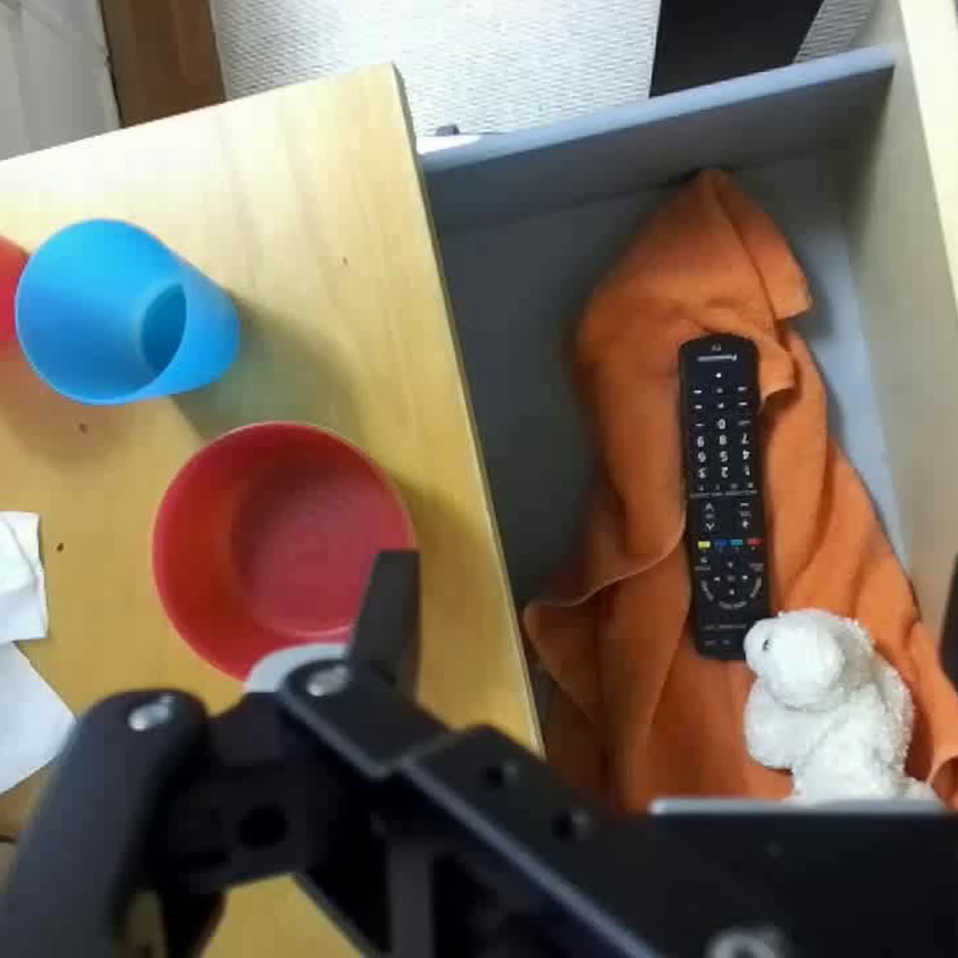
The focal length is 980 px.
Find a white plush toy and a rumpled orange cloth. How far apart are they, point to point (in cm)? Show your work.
White plush toy: pixel (828, 711), depth ≈ 58.9 cm
Rumpled orange cloth: pixel (632, 466), depth ≈ 64.6 cm
Difference in the image plane ≈ 18.5 cm
Depth difference = 64.6 - 58.9 = 5.7 cm
Straight-line distance = √(difference in the image plane² + depth difference²) = √(18.5² + 5.7²) = 19.4 cm
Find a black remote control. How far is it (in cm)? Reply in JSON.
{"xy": [724, 491], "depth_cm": 64.5}
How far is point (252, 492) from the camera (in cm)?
47.9
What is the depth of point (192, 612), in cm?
44.9
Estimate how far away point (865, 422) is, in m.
0.67
